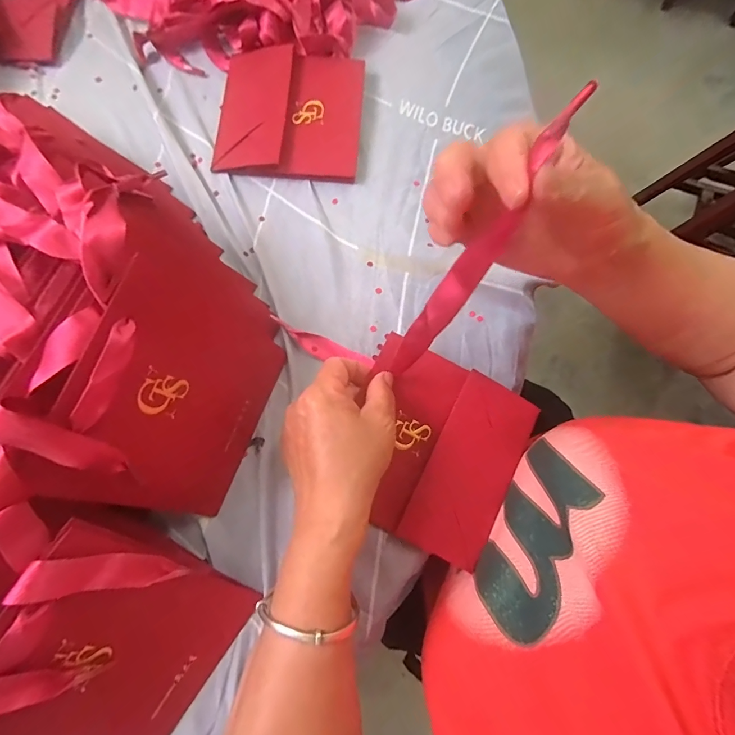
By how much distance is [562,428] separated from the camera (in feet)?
0.974

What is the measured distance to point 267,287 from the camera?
344 mm

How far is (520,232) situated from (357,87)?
0.940 ft

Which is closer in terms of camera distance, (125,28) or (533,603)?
(533,603)

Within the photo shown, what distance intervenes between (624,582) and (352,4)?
1.875 feet

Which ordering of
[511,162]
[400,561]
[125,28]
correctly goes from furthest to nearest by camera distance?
1. [125,28]
2. [400,561]
3. [511,162]

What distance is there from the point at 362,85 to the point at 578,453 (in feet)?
1.332

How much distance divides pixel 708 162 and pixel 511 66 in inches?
44.91

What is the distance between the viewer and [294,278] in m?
0.350

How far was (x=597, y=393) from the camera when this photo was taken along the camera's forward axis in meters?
1.114

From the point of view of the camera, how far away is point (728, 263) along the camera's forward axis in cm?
28.2

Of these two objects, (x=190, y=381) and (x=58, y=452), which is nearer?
(x=58, y=452)

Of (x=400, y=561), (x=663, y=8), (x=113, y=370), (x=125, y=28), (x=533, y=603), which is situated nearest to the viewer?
(x=113, y=370)

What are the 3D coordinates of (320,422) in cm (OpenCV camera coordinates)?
(-3.0, 3.5, 24.6)

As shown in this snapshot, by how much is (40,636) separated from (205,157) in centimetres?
39.1

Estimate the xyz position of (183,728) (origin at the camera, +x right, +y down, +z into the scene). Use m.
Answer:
(-0.124, 0.243, 0.264)

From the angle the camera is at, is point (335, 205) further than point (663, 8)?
No

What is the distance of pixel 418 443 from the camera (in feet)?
1.009

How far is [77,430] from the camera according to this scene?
0.201m

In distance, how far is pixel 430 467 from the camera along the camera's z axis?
30.4cm

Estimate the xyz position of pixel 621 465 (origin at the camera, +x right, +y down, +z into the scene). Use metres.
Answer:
(0.155, 0.060, 0.239)

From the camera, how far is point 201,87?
41.5 centimetres

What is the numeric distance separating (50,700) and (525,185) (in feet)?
1.168
